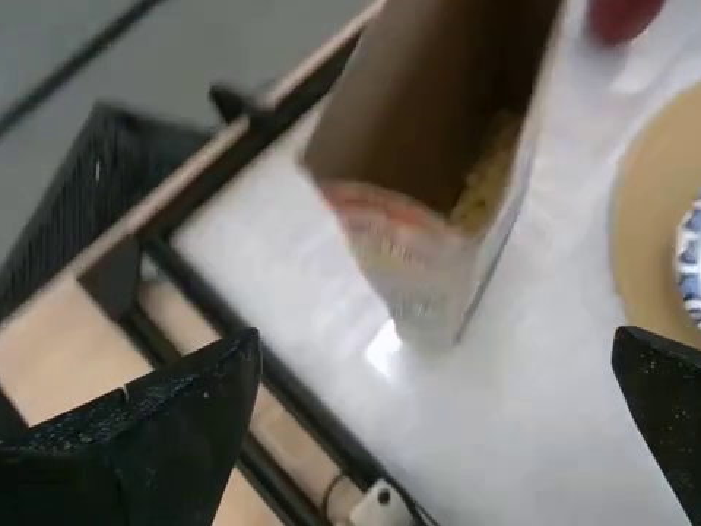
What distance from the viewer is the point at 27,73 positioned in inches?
66.24

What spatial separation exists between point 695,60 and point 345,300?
1.345 feet

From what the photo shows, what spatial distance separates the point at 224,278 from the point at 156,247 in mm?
68

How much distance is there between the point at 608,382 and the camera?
0.356 m

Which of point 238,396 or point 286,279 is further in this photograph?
point 286,279

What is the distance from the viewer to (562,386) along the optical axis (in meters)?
0.361

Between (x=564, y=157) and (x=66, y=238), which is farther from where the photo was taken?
(x=66, y=238)

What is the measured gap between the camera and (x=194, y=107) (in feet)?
5.082

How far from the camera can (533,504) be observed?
0.339 meters

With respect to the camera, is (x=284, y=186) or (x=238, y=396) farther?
(x=284, y=186)

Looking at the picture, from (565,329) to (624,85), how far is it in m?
0.249

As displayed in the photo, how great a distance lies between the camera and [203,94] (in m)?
1.561

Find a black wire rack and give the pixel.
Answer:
[85, 190]

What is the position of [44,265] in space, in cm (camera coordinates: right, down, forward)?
(-45.5, 0.4, 74.8)

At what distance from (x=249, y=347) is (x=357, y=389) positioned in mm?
298

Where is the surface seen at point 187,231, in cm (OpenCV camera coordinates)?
(-14.9, -2.9, 45.3)

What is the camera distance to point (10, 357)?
444mm

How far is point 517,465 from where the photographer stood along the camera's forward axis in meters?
0.349
